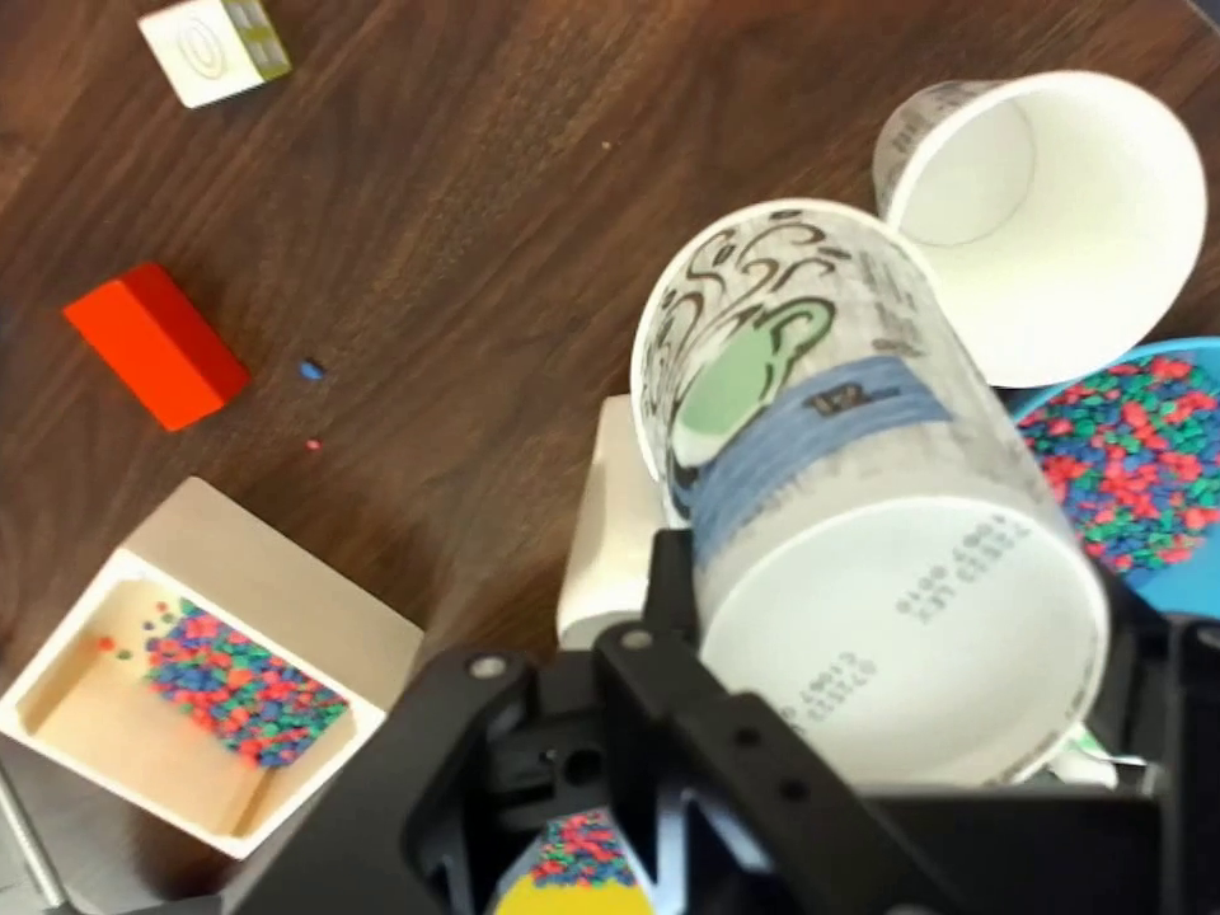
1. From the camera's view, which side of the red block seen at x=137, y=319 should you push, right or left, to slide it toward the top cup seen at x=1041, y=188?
Left.
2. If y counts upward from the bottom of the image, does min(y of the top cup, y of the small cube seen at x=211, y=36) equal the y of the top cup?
Yes.
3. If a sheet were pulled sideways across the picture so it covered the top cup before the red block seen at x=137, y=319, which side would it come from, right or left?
Right.
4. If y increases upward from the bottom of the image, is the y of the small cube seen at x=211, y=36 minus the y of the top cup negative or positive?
Positive.
